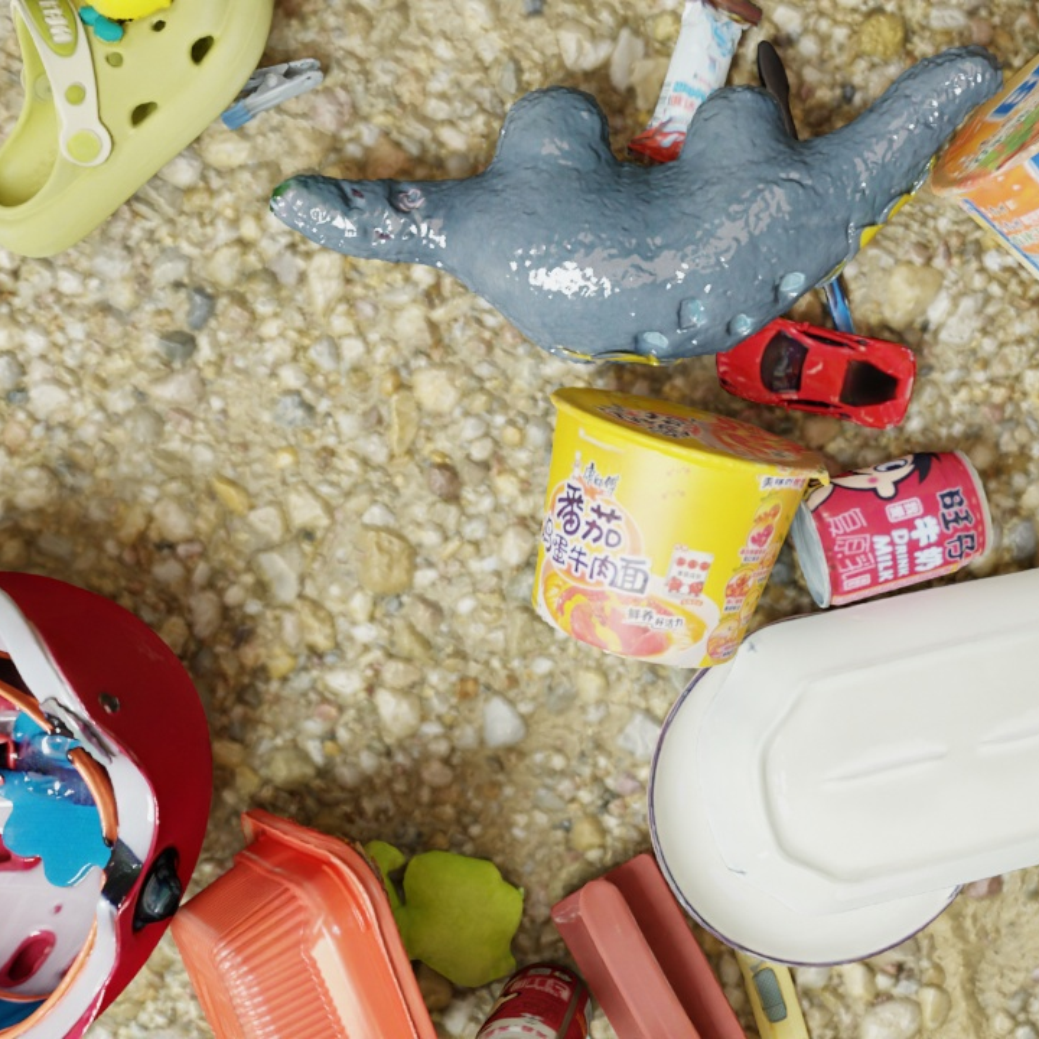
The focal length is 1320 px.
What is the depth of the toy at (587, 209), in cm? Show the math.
Edge pixels: (272, 191), (962, 121)
True size ~ 34.3 cm
Apparent size = sqrt((962 - 272)**2 + (191 - 121)**2) = 694 px
Distance from the camera = focal length * true size / apparent size = 1320 * 34.3 / 694 = 65.2 cm
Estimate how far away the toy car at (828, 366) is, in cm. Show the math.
Edge pixels: (719, 353), (912, 394)
True size ~ 10.5 cm
Apparent size = sqrt((912 - 719)**2 + (394 - 353)**2) = 197 px
Distance from the camera = focal length * true size / apparent size = 1320 * 10.5 / 197 = 70.4 cm
